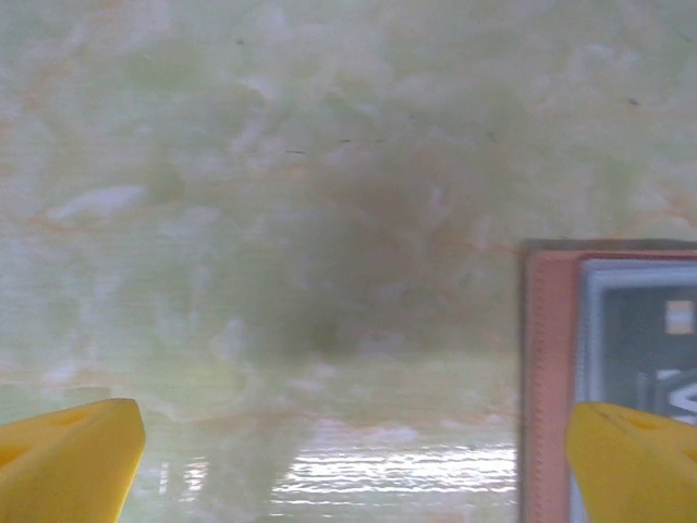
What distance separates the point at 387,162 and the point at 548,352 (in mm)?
87

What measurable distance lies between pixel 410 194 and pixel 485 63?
2.06 inches

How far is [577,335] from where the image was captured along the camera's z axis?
15.0 cm

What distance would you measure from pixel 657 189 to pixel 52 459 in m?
0.187

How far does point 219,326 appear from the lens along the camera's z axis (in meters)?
0.141

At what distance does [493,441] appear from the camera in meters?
0.148

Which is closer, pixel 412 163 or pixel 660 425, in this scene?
pixel 660 425

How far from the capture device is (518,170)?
0.484ft

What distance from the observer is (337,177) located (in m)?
0.143

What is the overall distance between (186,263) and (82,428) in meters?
0.071

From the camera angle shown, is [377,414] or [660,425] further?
[377,414]

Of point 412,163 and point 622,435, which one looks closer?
point 622,435

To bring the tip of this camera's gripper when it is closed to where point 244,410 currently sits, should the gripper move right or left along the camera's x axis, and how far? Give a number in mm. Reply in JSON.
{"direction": "left", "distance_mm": 36}

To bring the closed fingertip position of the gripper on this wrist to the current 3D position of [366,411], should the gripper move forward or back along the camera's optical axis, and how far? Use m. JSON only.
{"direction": "forward", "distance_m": 0.050}

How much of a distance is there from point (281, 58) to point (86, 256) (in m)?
0.091

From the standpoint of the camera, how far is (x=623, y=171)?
15.0cm

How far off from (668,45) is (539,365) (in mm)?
122

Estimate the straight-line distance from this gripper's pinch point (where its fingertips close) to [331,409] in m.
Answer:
0.054

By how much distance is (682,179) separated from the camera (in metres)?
0.152

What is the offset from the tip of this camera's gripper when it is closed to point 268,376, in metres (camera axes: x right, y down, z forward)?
(-0.028, 0.009, 0.048)

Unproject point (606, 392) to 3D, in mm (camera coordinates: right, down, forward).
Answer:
(86, 44, 142)

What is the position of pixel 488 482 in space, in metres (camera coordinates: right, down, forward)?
(0.049, 0.077, 0.148)

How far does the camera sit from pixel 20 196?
5.37 inches

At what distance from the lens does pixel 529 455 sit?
0.490 ft

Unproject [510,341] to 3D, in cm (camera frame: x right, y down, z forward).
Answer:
(5.6, 2.8, 14.8)
